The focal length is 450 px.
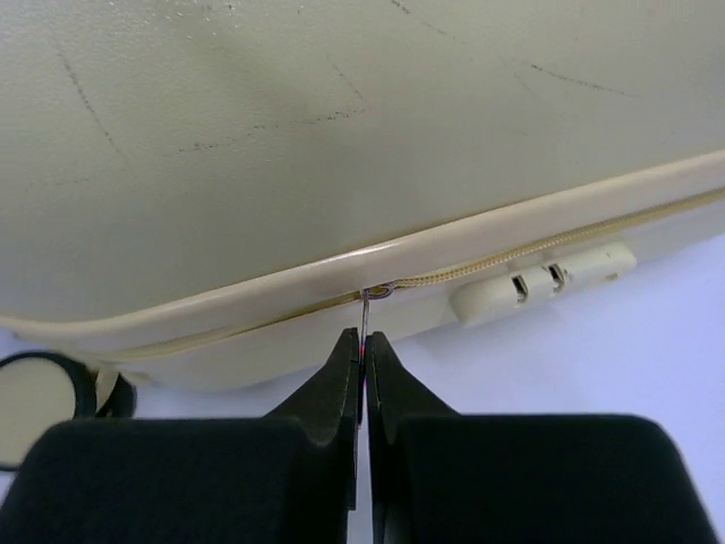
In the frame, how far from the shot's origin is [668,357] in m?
0.257

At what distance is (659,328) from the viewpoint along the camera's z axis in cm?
26.7

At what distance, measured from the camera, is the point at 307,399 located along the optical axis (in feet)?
0.285

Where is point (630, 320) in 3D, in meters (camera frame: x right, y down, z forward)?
(0.158, 0.027, 0.269)

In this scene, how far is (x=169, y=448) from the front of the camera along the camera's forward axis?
32mm

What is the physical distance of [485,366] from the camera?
25.5 cm

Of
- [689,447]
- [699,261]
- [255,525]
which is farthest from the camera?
[699,261]

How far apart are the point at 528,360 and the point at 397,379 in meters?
0.181

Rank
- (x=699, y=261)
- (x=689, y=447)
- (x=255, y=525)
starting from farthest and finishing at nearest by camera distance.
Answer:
(x=699, y=261) → (x=689, y=447) → (x=255, y=525)

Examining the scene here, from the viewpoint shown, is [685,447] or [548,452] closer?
[548,452]

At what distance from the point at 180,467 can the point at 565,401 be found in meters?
0.252

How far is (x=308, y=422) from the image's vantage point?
7.5 cm

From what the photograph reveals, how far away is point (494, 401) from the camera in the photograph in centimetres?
24.5

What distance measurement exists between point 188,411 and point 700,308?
1.032 ft

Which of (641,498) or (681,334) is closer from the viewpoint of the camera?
(641,498)

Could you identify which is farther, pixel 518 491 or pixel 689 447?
pixel 689 447

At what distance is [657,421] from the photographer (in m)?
0.239

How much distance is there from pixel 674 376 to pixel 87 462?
0.297 m

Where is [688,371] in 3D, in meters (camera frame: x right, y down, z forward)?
(0.183, 0.055, 0.253)

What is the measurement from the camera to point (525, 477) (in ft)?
0.100

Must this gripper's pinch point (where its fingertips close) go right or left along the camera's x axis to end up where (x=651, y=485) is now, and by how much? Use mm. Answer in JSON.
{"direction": "right", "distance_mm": 22}

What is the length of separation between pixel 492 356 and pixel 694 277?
0.150 m

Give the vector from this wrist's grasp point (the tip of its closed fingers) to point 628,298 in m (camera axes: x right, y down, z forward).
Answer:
(0.164, -0.008, 0.128)

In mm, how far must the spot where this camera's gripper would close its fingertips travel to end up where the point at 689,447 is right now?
202

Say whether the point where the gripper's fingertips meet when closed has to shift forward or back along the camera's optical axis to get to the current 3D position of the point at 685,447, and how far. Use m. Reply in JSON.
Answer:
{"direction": "forward", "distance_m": 0.083}

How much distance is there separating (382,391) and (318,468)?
4.8 centimetres

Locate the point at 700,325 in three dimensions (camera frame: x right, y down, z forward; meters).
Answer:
(0.201, 0.030, 0.267)
